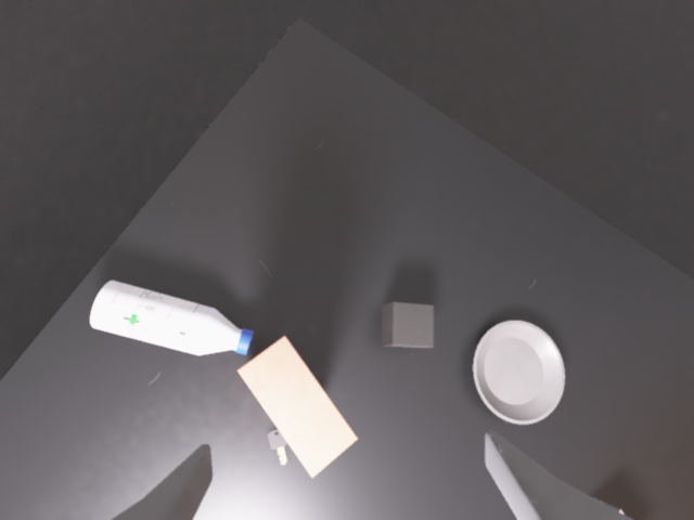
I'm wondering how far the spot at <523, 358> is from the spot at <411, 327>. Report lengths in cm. 20
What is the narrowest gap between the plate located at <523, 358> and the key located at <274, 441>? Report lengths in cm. 26
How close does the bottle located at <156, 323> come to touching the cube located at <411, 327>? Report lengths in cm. 17
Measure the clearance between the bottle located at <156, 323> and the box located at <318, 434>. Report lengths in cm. 1
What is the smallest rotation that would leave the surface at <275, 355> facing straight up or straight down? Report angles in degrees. 0
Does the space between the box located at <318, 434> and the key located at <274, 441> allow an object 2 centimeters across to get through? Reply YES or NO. NO
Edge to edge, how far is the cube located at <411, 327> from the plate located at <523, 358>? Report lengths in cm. 8
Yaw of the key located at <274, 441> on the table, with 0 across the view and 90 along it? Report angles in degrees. 74
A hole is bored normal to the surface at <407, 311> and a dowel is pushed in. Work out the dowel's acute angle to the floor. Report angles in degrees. 90
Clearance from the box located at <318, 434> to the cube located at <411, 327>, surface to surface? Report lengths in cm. 11
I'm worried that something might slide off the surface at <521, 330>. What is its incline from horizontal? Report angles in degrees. 37
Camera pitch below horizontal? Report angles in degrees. 73
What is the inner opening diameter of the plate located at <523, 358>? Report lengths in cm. 13
